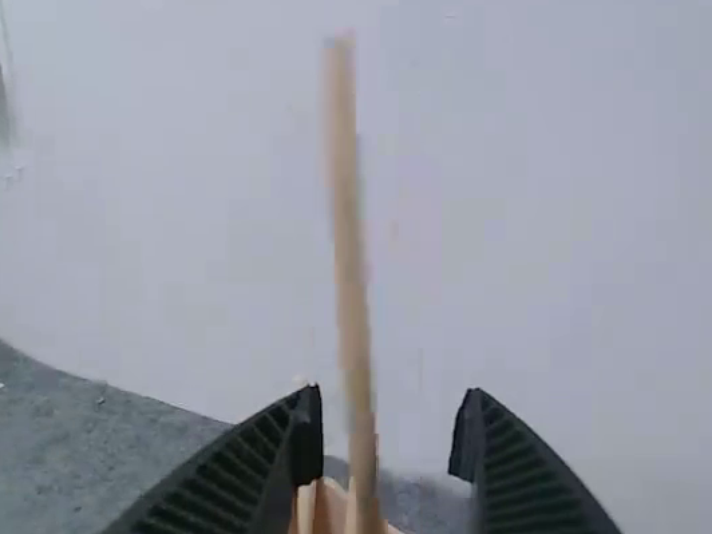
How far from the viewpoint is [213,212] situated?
0.474 metres

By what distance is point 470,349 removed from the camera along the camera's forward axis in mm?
404

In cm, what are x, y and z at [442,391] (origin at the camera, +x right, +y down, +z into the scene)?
(6.1, 8.8, 42.3)

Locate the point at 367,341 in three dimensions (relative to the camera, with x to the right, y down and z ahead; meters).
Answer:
(0.008, 0.055, 0.441)

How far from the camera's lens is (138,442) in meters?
0.497

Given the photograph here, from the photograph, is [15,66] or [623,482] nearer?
[623,482]

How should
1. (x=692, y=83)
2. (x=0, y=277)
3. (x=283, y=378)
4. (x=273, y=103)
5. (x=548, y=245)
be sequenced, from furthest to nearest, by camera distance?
(x=0, y=277), (x=283, y=378), (x=273, y=103), (x=548, y=245), (x=692, y=83)

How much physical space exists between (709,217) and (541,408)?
0.512 ft

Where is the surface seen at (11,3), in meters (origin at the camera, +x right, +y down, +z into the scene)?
(-0.283, -0.217, 0.509)

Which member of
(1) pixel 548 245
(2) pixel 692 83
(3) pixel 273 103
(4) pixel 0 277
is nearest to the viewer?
(2) pixel 692 83

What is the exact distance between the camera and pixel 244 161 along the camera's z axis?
446 mm

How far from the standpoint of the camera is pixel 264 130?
0.430 meters

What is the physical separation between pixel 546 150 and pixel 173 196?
0.292 metres

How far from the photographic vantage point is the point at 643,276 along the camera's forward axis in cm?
34.1

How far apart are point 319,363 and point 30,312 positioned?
1.104 ft

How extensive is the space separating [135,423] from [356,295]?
240 mm

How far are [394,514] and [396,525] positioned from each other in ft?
0.035

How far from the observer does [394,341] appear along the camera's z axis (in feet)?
1.412

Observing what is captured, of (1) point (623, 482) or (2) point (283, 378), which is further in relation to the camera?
(2) point (283, 378)

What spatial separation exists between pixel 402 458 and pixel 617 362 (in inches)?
6.93

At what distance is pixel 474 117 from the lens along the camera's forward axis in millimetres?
358

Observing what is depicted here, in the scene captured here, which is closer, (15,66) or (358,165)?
(358,165)

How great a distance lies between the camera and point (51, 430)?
0.513 meters
